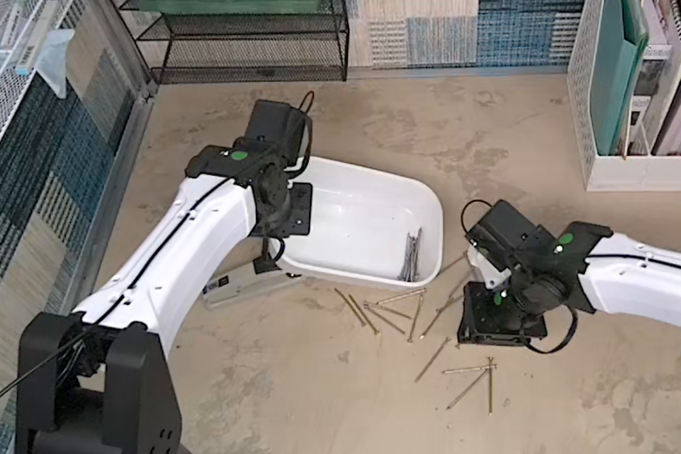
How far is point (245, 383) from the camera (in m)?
0.874
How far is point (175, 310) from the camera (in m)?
0.497
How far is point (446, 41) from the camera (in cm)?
122.0
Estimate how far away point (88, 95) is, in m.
1.088
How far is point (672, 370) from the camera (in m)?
0.877
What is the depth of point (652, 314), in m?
0.578
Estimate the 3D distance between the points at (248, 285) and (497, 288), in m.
0.382
